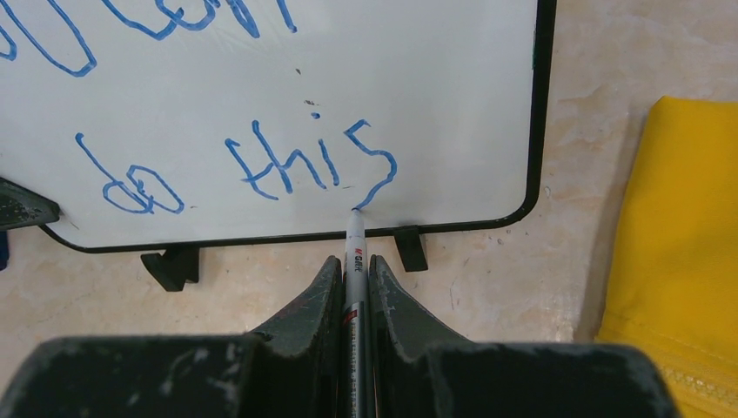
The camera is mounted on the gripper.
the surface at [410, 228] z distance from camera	190 mm
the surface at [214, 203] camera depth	202 mm
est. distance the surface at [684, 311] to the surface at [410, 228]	125 mm
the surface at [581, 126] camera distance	218 mm
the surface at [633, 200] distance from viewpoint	186 mm
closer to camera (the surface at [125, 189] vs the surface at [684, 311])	the surface at [684, 311]
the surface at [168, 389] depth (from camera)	31 mm
